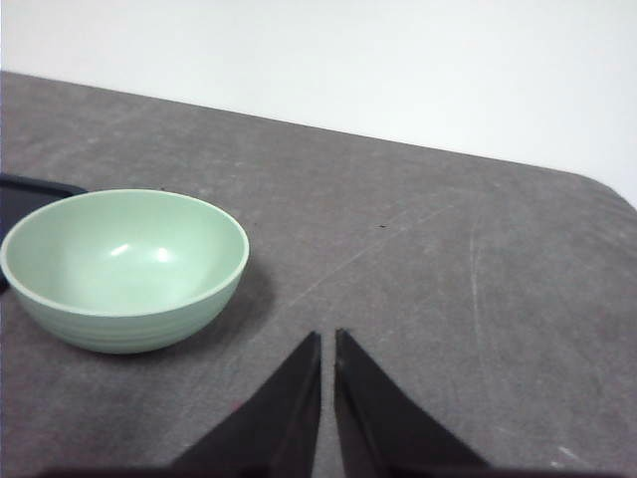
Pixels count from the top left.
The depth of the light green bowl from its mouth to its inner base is 5.4 centimeters.
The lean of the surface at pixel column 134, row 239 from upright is 18 degrees.
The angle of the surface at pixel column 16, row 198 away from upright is 88 degrees.
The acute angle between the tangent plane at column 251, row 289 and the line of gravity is 90 degrees.
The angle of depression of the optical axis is 31 degrees.
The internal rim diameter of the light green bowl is 13.2 centimeters.
